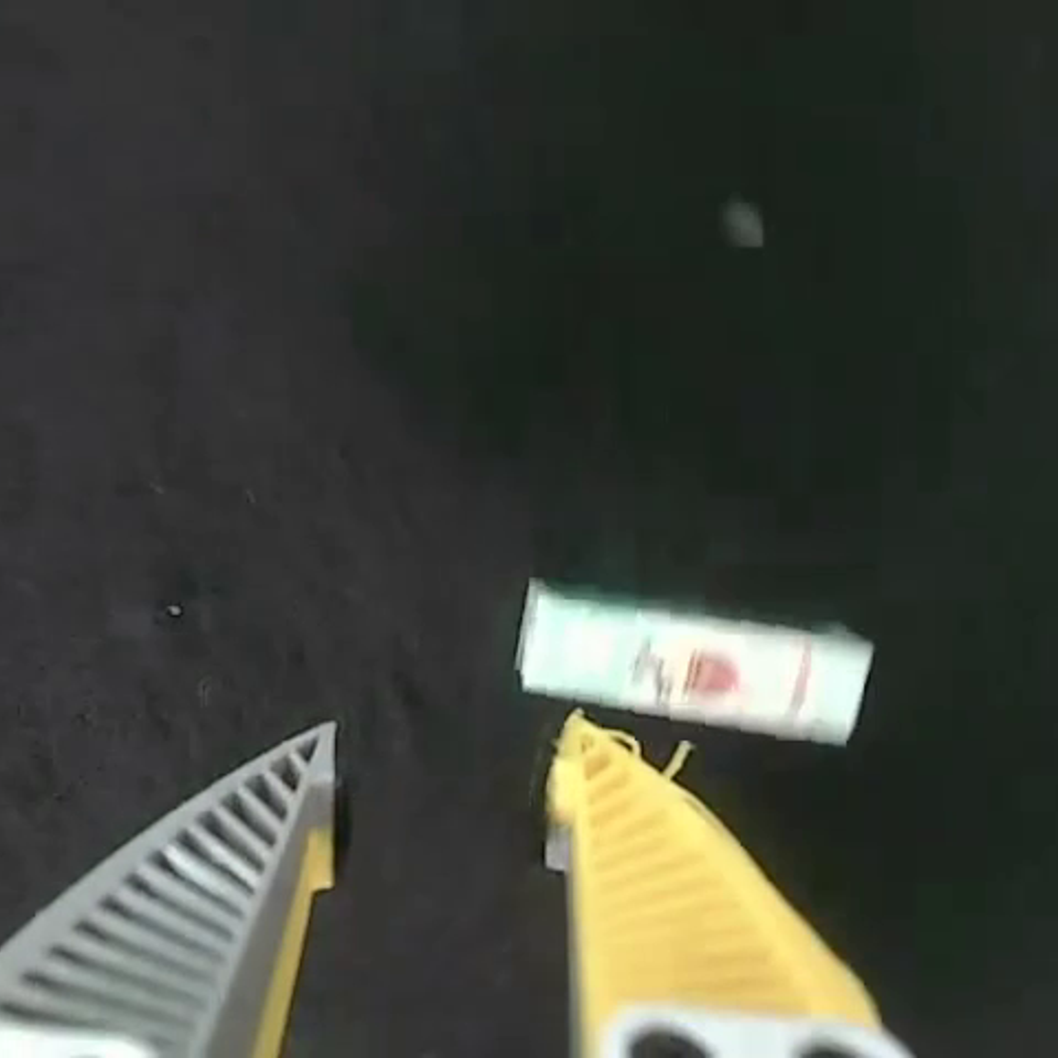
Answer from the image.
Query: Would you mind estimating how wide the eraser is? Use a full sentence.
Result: Side to side, the width of the eraser is about 2.1 cm.
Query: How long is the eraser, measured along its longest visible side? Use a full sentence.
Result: The estimate for the length of the eraser is 6.9 cm.
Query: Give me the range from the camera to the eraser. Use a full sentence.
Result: From the viewpoint of this photo, the eraser is 20.0 cm away.
